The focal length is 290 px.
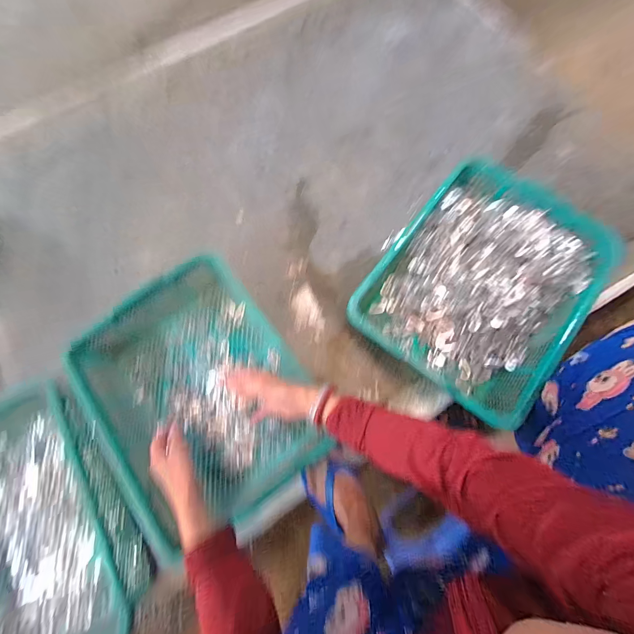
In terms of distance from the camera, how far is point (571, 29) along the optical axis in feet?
3.94

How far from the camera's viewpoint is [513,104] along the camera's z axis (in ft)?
2.68

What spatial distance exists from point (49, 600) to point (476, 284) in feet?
3.36

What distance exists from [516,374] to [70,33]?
1.95 meters

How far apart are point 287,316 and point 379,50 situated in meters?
0.86

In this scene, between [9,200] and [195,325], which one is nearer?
[195,325]

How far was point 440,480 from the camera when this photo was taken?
1.082ft

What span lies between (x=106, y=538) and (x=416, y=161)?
3.790 ft

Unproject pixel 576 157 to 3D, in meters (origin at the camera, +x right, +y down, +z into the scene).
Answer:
(0.680, -0.418, 0.765)

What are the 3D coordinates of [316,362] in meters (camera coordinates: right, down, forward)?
(-0.001, 0.107, 0.685)

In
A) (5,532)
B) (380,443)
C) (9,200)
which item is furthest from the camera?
(9,200)

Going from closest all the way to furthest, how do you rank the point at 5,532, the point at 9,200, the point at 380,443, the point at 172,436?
1. the point at 380,443
2. the point at 172,436
3. the point at 5,532
4. the point at 9,200

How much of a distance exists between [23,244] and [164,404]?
0.66 meters

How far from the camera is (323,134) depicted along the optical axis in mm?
890

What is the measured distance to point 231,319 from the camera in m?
0.70

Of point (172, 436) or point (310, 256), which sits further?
point (310, 256)

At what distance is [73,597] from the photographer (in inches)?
21.15

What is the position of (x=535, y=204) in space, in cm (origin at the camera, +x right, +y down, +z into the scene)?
(48.7, -25.0, 64.9)

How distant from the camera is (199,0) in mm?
1420

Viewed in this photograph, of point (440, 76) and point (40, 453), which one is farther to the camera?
point (440, 76)

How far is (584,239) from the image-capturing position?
2.013 ft

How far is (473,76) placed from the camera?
866mm

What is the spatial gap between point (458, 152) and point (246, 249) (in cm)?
69.2
